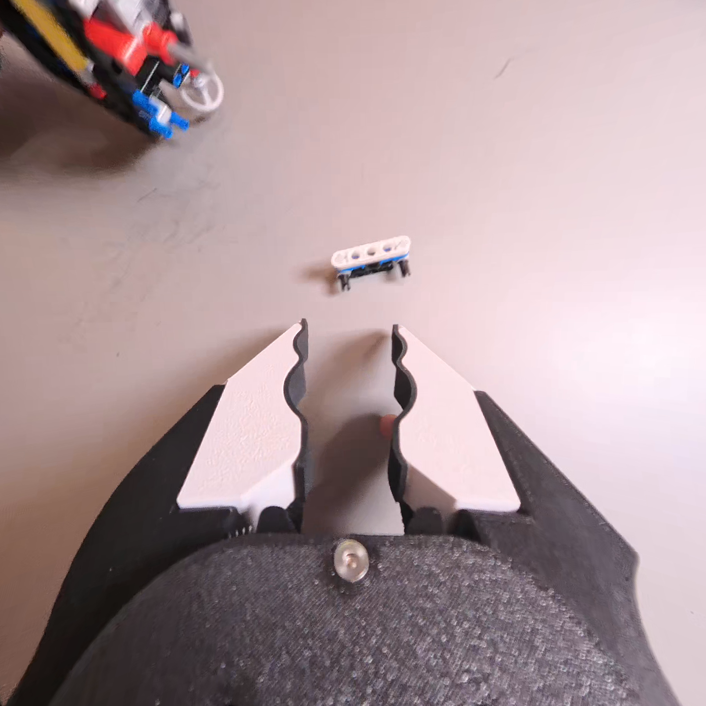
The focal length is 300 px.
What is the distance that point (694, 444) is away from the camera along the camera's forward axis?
142mm

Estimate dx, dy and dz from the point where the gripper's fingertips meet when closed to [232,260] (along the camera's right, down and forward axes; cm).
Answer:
(-7.1, -4.0, 2.2)

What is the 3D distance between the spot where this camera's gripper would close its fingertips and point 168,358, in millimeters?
110

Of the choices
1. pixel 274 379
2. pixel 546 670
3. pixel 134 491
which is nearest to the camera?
pixel 546 670

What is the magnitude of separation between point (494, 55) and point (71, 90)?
0.269 metres

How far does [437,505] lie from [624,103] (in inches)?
9.19

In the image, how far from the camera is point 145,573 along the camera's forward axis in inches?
2.01

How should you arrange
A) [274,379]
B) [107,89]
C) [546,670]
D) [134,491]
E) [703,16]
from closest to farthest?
[546,670]
[134,491]
[274,379]
[107,89]
[703,16]

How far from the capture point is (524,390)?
5.99 inches

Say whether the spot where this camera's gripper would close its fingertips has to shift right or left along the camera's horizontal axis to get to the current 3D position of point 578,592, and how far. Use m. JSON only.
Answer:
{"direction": "right", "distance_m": 0.038}

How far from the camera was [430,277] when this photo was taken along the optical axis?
0.533 feet

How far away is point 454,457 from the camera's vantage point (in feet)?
0.235

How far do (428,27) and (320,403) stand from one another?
23.1 centimetres

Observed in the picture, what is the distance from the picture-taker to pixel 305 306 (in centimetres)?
16.8

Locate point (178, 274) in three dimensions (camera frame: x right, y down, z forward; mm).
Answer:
(-104, -47, 177)

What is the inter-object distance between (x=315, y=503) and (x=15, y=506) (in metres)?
0.176

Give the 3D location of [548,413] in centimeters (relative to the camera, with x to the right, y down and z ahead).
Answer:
(9.9, 3.1, 15.0)

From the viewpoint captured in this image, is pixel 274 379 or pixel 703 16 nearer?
pixel 274 379

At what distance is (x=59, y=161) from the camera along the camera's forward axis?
192 mm

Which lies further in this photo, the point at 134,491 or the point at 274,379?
the point at 274,379

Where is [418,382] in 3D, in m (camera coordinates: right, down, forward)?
(0.021, 0.010, 0.096)

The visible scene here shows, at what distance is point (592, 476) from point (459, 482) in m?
0.126

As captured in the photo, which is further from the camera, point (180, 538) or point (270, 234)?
point (270, 234)

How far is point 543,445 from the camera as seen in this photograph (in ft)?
0.488

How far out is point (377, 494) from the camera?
0.505 feet

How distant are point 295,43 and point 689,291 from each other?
0.264 meters

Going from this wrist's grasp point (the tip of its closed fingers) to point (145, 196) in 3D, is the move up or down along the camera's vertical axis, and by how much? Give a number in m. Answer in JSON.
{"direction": "up", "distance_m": 0.083}
